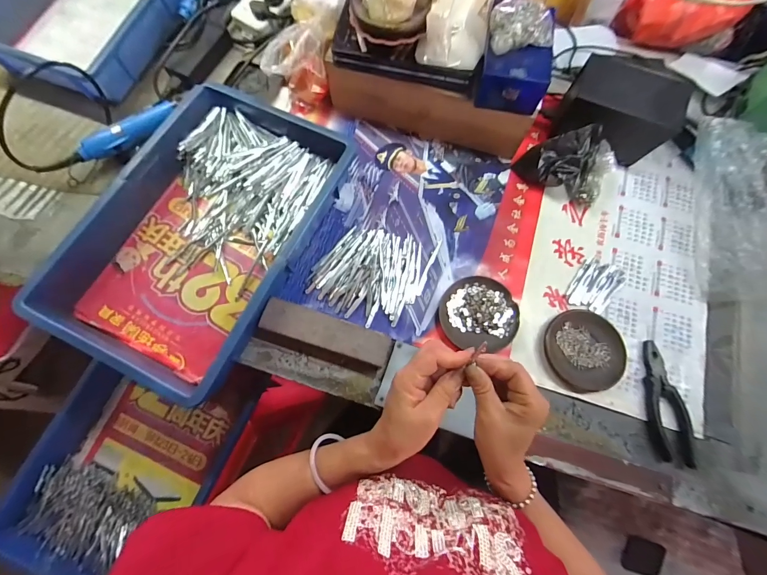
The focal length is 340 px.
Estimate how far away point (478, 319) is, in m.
0.50
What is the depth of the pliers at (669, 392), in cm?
47.4
